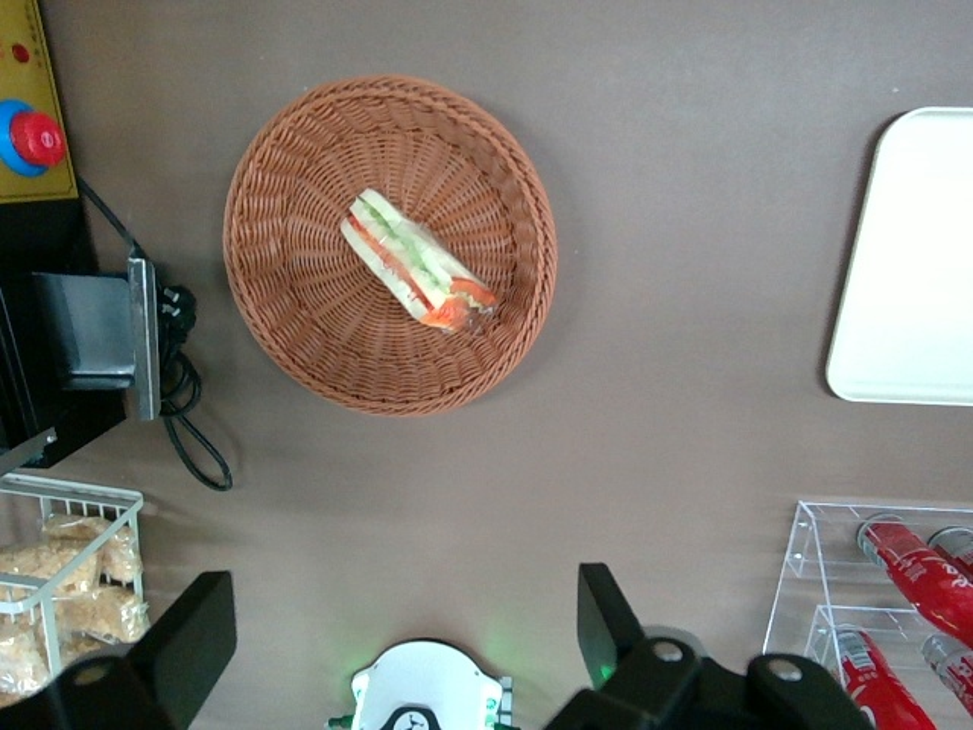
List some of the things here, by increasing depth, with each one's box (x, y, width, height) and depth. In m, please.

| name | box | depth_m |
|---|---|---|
| wrapped sandwich | [341, 189, 156, 143] | 0.447 |
| red emergency stop button | [9, 111, 56, 56] | 0.476 |
| round wicker basket | [223, 76, 333, 339] | 0.518 |
| red soda bottle | [857, 516, 116, 129] | 0.531 |
| red soda bottle | [836, 627, 99, 103] | 0.534 |
| white tray | [827, 108, 146, 297] | 0.556 |
| plastic wrapped bread | [0, 540, 102, 59] | 0.609 |
| plastic wrapped bread | [43, 514, 100, 68] | 0.650 |
| clear acrylic bin | [763, 502, 210, 228] | 0.656 |
| plastic wrapped bread | [56, 586, 93, 57] | 0.667 |
| plastic wrapped bread | [59, 634, 49, 32] | 0.683 |
| white wire basket | [0, 473, 144, 205] | 0.684 |

